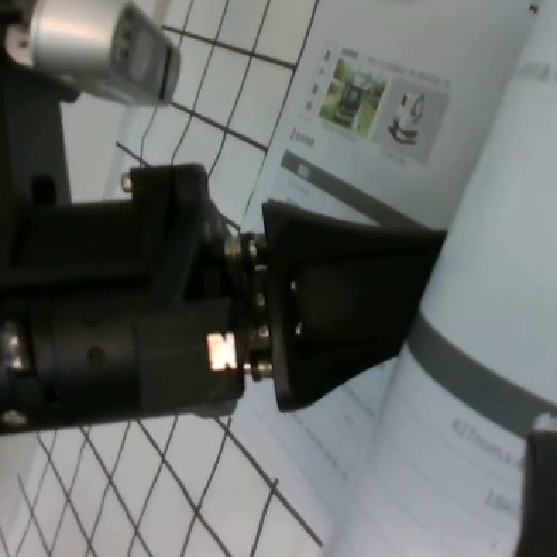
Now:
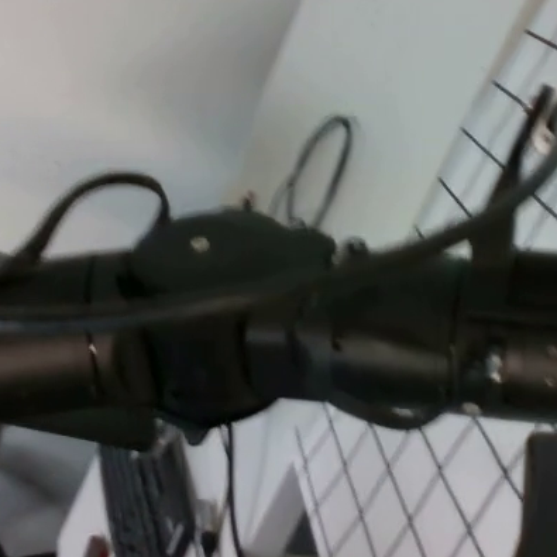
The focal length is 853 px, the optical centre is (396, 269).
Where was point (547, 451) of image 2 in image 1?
on the gripper
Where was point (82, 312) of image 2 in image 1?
moved
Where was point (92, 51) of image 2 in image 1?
out of view
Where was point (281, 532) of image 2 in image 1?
out of view
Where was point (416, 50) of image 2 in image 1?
hidden
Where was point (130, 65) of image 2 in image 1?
out of view
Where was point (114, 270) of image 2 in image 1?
moved
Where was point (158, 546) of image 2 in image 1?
out of view
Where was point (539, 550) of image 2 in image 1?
on the gripper
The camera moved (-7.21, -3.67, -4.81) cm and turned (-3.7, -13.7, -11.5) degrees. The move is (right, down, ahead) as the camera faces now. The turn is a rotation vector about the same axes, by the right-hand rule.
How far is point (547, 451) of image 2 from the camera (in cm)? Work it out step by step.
Same point in image 1: it moves with the camera, so can't triangulate
Depth by eye ≈ 10.8 cm
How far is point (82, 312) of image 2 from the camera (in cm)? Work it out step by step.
Same point in image 1: it moved, so can't triangulate
Depth by eye ≈ 30.1 cm
